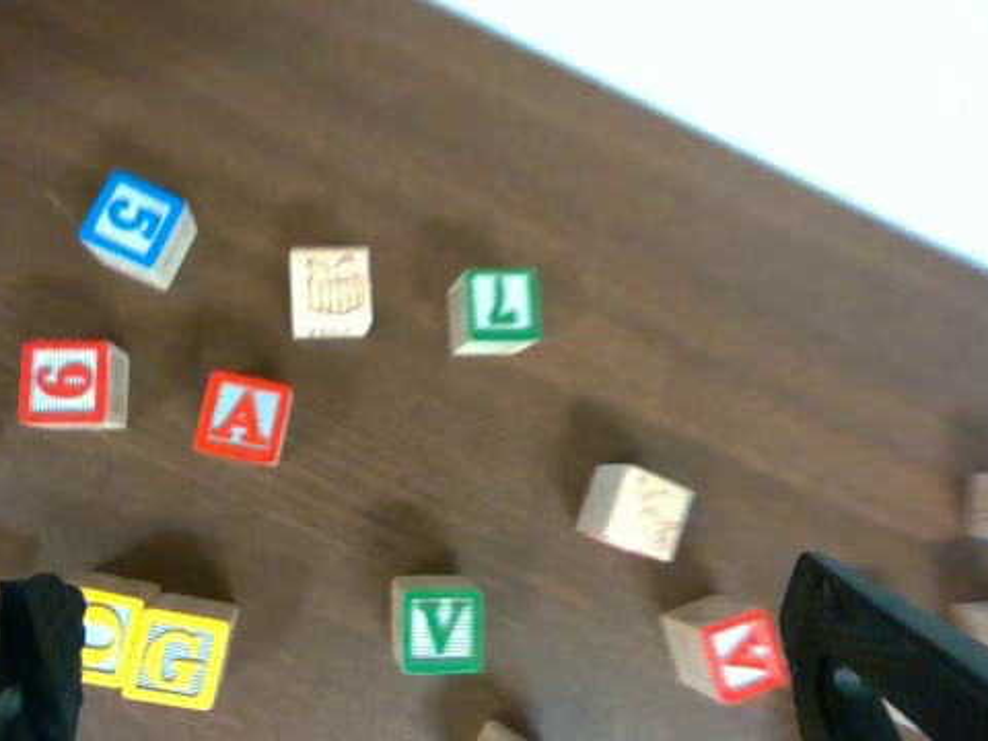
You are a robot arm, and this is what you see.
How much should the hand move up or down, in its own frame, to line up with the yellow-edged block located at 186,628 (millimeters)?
Go 118 mm down.
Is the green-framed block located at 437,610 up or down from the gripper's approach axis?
Go down.
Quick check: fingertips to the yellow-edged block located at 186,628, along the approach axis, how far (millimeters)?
Something like 105 mm.
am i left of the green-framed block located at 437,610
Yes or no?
Yes.
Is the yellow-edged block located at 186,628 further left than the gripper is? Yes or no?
Yes.
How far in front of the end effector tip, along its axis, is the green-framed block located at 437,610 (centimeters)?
Estimated 11.9 cm.
